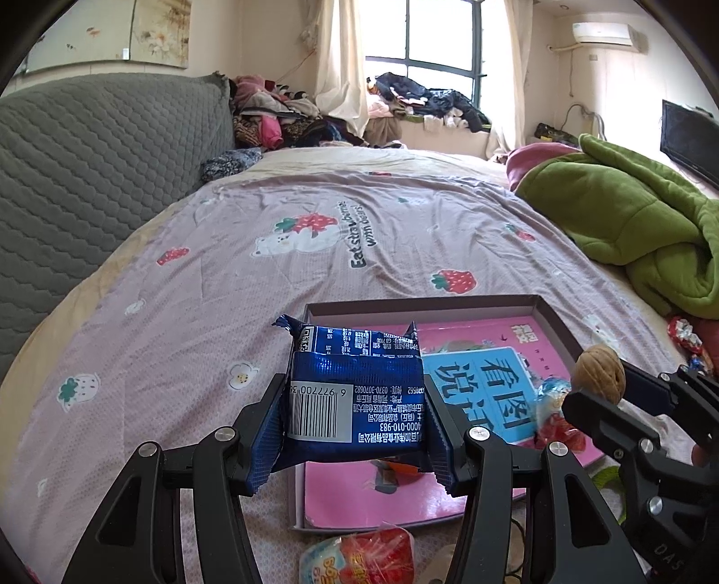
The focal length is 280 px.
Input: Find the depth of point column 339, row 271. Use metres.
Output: 0.413
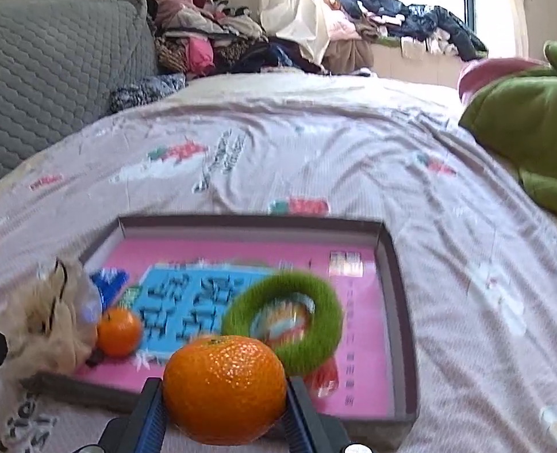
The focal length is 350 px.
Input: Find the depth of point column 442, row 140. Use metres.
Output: 0.633
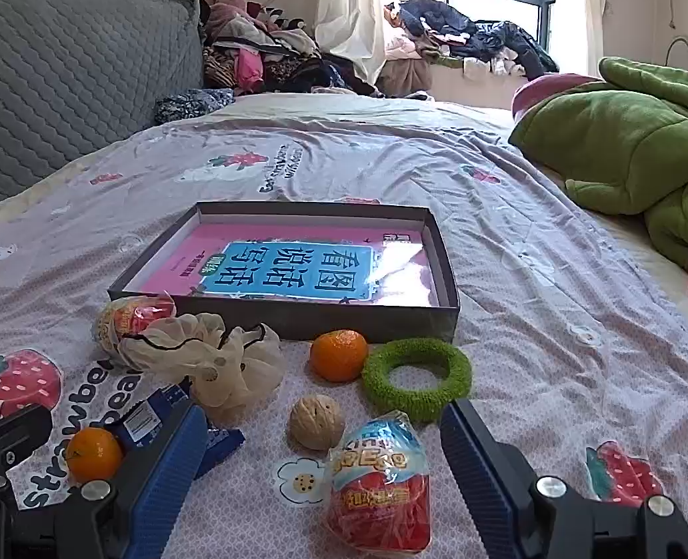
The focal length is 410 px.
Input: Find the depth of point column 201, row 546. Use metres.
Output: 0.167
